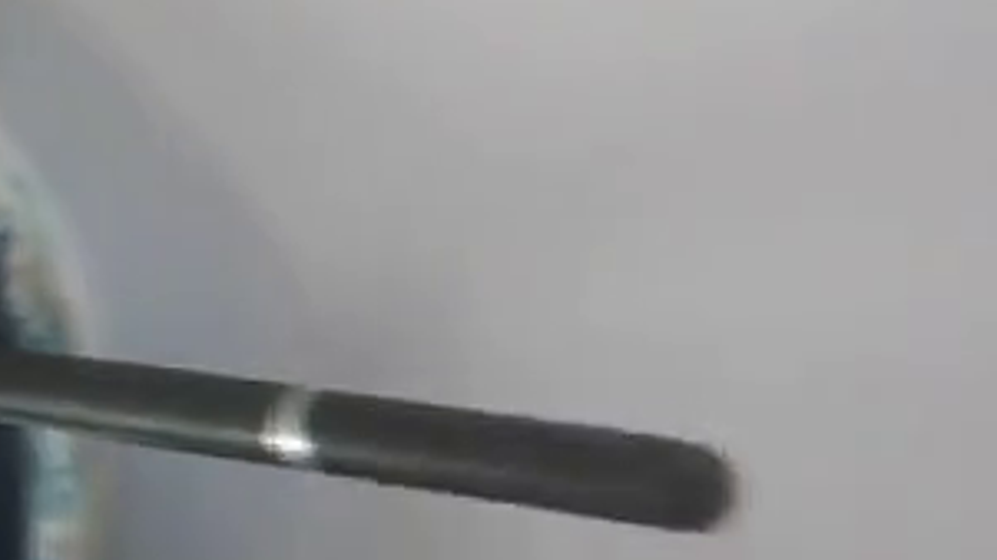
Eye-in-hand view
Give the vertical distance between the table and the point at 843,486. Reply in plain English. Its height is 0 mm.
